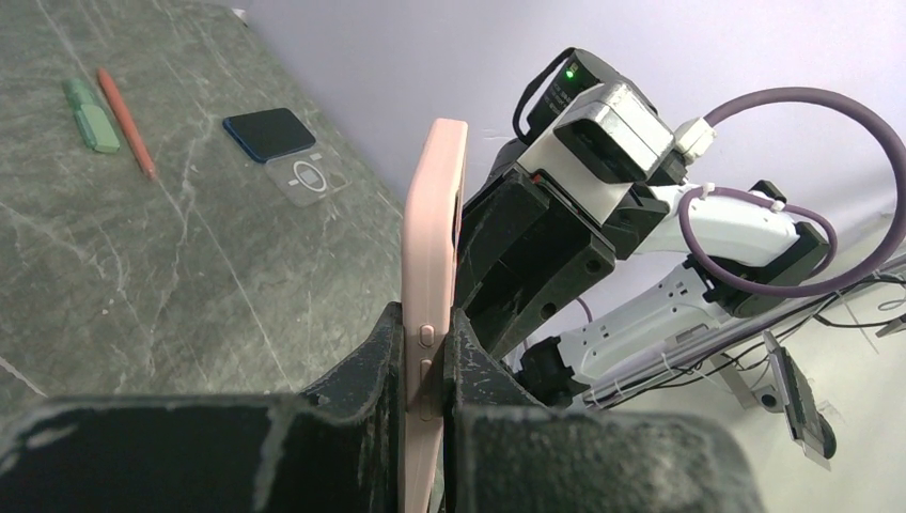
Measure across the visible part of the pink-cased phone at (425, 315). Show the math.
Physical span: about 1.2 cm
Opposite edges: (402, 314), (450, 318)
Span in pixels = sqrt((450 - 402)^2 + (318 - 314)^2) = 48 px
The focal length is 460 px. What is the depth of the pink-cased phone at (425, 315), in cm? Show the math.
Distance = focal length * physical span / span in pixels = 460 * 1.2 / 48 = 11.5 cm
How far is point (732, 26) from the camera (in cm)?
68.3
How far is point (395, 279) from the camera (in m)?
0.687
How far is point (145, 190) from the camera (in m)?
0.444
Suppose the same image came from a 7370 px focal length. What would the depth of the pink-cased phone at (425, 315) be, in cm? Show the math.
Distance = focal length * physical span / span in pixels = 7370 * 1.2 / 48 = 184.2 cm
